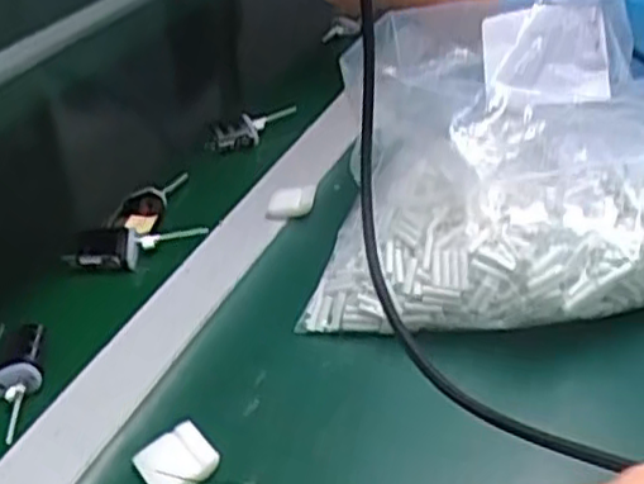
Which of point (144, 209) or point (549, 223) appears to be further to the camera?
point (144, 209)

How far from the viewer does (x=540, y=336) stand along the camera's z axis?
49.3 cm

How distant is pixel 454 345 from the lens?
19.51 inches

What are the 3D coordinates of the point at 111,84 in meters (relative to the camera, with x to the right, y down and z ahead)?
(-0.369, -0.277, 1.456)

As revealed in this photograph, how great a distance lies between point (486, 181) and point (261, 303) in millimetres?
157

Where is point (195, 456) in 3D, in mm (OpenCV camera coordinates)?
(-65, 111, 430)

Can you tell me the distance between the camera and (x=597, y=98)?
531mm

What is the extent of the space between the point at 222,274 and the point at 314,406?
15.2cm

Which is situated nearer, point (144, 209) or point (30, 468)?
point (30, 468)

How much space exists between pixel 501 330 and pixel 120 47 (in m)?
1.082

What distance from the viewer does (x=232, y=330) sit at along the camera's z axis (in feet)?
1.659

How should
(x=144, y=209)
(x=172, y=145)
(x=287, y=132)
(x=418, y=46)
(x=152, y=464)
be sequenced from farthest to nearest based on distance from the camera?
(x=172, y=145) → (x=287, y=132) → (x=144, y=209) → (x=418, y=46) → (x=152, y=464)

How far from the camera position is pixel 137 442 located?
44.4 centimetres

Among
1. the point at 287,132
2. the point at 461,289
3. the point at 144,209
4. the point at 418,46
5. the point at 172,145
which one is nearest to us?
the point at 461,289

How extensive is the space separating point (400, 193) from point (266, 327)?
12.2 cm

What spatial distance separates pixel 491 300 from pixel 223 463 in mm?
178

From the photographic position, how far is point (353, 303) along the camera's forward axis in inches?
20.16

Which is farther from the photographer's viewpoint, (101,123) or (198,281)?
(101,123)

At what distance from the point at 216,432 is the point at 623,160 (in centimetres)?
29.1

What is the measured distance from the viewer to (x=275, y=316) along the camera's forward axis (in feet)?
1.706

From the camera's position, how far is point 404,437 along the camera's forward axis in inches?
18.44

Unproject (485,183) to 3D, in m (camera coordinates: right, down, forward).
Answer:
(0.097, -0.035, 0.502)

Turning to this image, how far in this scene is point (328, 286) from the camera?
530 millimetres
